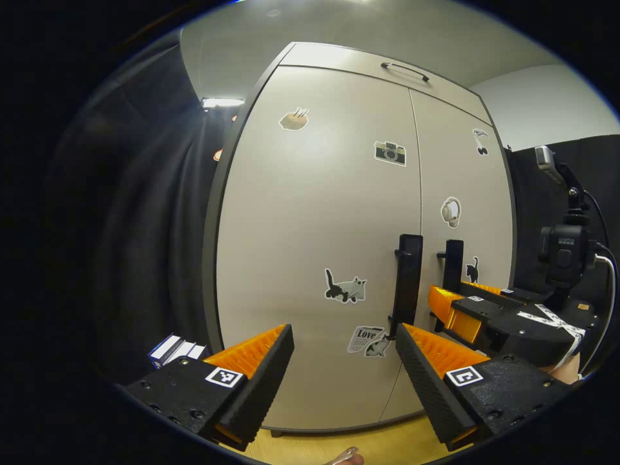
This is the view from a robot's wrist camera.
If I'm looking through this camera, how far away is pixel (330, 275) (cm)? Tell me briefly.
It's roughly 23.1cm from the lens.
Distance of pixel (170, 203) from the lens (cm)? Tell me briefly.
66.8cm.
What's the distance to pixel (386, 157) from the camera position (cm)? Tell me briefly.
Estimated at 24.9cm.
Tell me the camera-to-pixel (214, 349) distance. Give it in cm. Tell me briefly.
20.6cm from the camera.
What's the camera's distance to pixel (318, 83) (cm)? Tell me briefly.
25.6cm or so.
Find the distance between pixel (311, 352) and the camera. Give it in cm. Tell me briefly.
Approximately 22.1cm.
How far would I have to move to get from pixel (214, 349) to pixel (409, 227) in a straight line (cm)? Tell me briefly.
~31.2cm
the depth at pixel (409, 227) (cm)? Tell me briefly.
About 24.2cm.
